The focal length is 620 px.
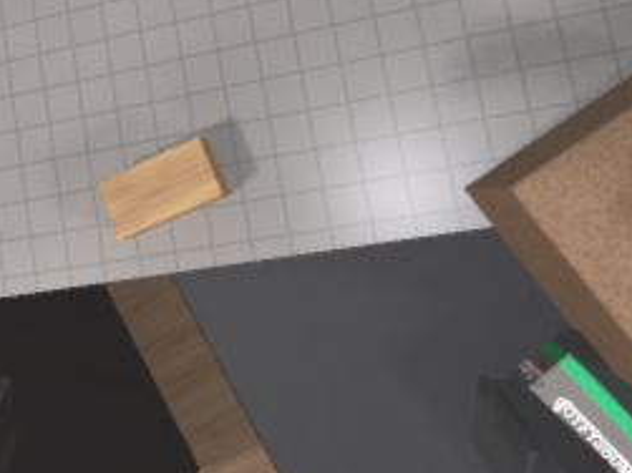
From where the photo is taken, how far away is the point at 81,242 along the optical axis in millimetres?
285

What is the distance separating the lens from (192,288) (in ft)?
0.935

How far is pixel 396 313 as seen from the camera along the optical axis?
283 millimetres

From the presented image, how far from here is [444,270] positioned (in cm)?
28.1

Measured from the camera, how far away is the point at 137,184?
0.855ft

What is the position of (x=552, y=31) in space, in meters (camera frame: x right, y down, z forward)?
(0.096, -0.086, 0.271)

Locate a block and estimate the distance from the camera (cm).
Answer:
[162, 187], 26.0 cm

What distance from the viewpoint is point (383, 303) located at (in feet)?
0.927

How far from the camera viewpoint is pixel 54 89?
280mm

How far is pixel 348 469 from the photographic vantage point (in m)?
0.288

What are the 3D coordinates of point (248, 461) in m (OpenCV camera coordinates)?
(-0.116, 0.346, 1.031)
